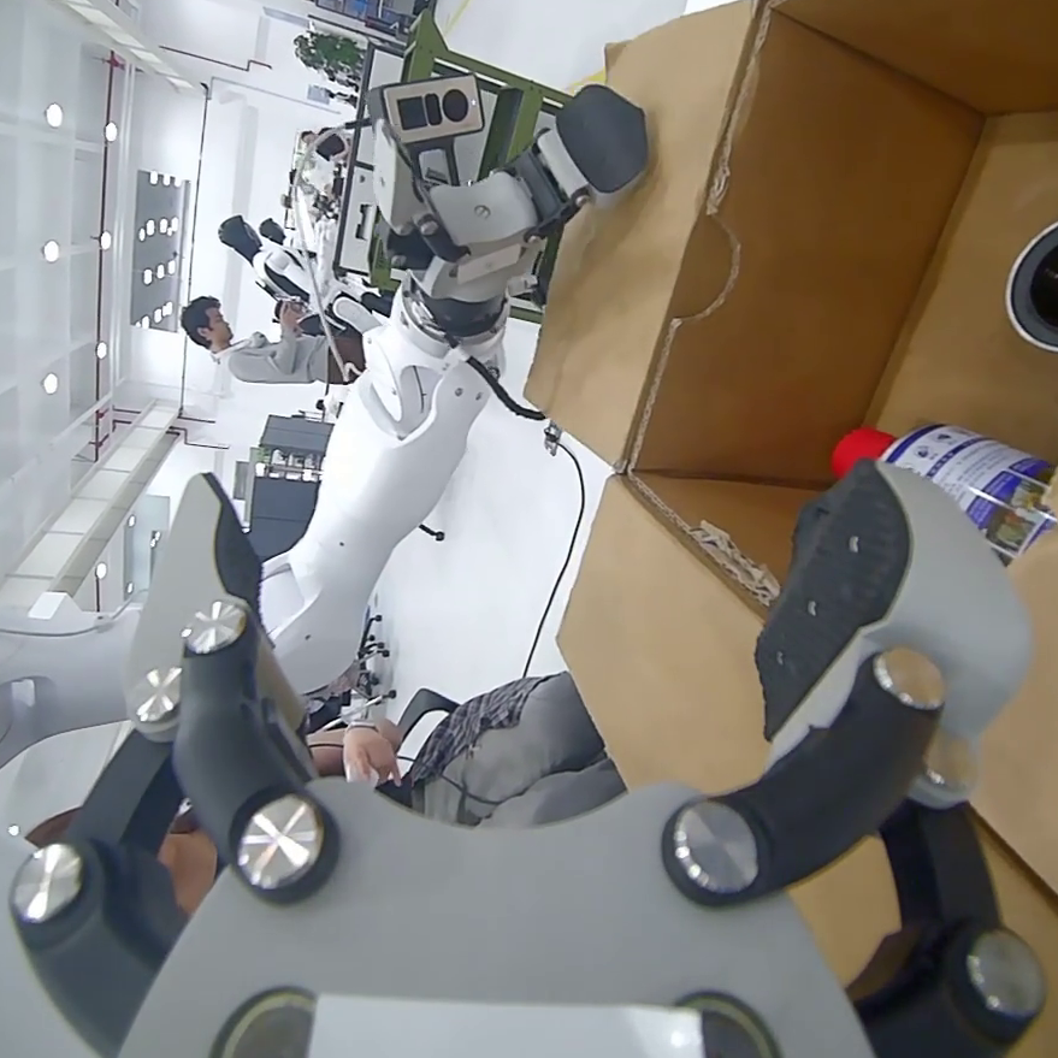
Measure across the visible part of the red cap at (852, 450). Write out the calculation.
Actual size: about 3.2 cm
Endpoints: (830, 463), (886, 432)
Apparent size = sqrt((886 - 830)^2 + (463 - 432)^2) = 64 px
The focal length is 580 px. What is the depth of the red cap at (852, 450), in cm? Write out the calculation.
Distance = focal length * actual size / apparent size = 580 * 3.2 / 64 = 29.0 cm
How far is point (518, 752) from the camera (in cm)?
93.5
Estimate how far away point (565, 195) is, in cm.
30.9
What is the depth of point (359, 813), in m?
0.06
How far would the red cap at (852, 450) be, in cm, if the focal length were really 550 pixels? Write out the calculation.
Distance = focal length * actual size / apparent size = 550 * 3.2 / 64 = 27.5 cm
